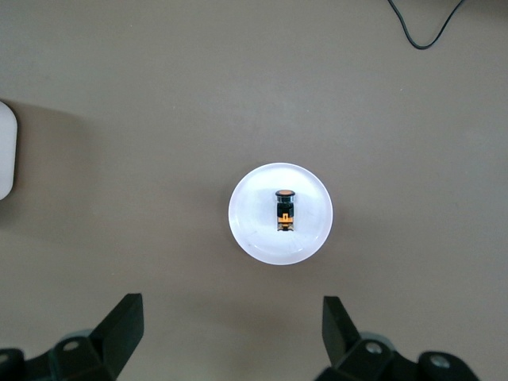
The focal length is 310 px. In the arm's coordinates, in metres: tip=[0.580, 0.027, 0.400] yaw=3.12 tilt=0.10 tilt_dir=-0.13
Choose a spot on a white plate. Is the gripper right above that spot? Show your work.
White plate: at (252, 202)
Spot straight below the gripper: (269, 201)
Gap right in the image ≈ -0.029 m
Gap up in the image ≈ -0.004 m
Image right, in the arm's axes = (cos(yaw), sin(yaw)) = (cos(3.12), sin(3.12)) = (-1.000, 0.022)
Image up, in the arm's axes = (-sin(yaw), cos(yaw)) = (-0.022, -1.000)
Move = gap right * image right + gap up * image up = -0.029 * (-1.000, 0.022) + (-0.004) * (-0.022, -1.000) = (0.029, 0.003) m
Goal = tip + move = (0.580, 0.027) + (0.029, 0.003) = (0.609, 0.030) m
Distance to move = sqrt(0.029^2 + 0.003^2) = 0.029 m
Lined up (within 0.02 m)? 0.029 >= 0.02, so no
